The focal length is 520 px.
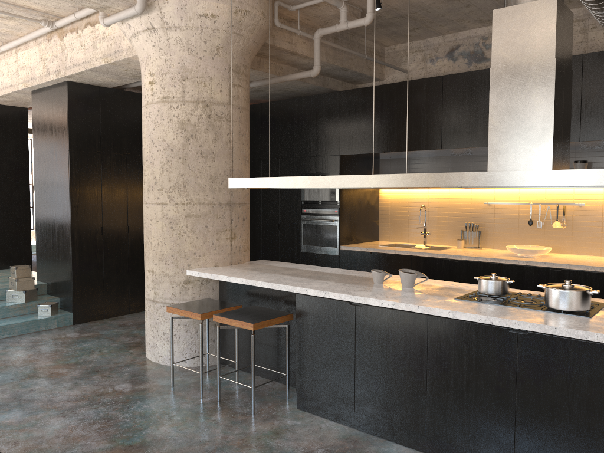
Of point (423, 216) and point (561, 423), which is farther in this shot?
point (423, 216)

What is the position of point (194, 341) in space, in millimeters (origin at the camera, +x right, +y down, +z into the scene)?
(-1021, 1094, 4987)

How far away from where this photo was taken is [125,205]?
7038 millimetres

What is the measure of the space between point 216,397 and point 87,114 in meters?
4.16

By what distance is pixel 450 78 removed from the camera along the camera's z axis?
5.96 metres

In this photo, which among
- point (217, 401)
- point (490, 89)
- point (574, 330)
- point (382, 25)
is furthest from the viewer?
point (382, 25)

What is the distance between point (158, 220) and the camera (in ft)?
16.4

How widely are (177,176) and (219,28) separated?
1.40 m

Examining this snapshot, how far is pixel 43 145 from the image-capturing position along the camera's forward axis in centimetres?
685

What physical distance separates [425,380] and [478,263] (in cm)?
288

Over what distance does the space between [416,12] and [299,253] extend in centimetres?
351

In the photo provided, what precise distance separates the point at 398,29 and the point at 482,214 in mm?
2653

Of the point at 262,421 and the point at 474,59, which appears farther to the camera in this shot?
the point at 474,59

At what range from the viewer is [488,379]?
3.03 m

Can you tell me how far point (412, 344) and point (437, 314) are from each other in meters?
0.28

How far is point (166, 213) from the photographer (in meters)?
4.94

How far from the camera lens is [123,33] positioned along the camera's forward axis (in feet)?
17.1

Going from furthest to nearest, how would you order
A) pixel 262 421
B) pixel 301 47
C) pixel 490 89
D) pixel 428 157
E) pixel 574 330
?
1. pixel 428 157
2. pixel 301 47
3. pixel 262 421
4. pixel 490 89
5. pixel 574 330

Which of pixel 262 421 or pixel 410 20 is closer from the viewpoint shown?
pixel 262 421

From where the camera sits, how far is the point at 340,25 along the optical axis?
541 centimetres

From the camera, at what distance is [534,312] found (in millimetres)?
3107

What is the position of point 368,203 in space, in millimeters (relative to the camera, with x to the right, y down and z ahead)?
(964, -330, 7596)

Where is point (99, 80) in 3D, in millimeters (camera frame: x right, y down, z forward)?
(-2462, -1774, 6356)
